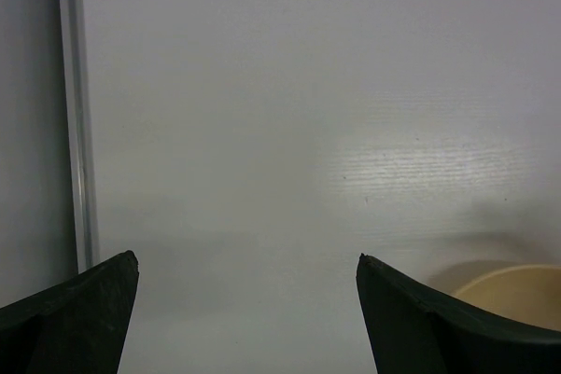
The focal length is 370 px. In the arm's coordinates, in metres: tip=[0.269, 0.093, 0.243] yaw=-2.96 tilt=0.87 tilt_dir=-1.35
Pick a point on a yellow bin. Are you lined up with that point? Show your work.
Yellow bin: pixel (522, 294)
Spot straight below the gripper: (270, 235)
Error right in the picture ≈ 0.258 m
Error up in the picture ≈ -0.064 m
Picture right, in the arm's axes = (cos(yaw), sin(yaw)) = (cos(-2.96), sin(-2.96)) = (-0.984, -0.181)
Picture up, in the arm's axes = (-sin(yaw), cos(yaw)) = (0.181, -0.984)
Move = error right × picture right + error up × picture up = 0.258 × (-0.984, -0.181) + (-0.064) × (0.181, -0.984) = (-0.265, 0.016) m
Target = tip + move = (0.269, 0.093) + (-0.265, 0.016) = (0.004, 0.109) m
Length of the move = √((-0.265)² + 0.016²) = 0.265 m
Lined up (within 0.02 m)? 0.265 ≥ 0.02, so no
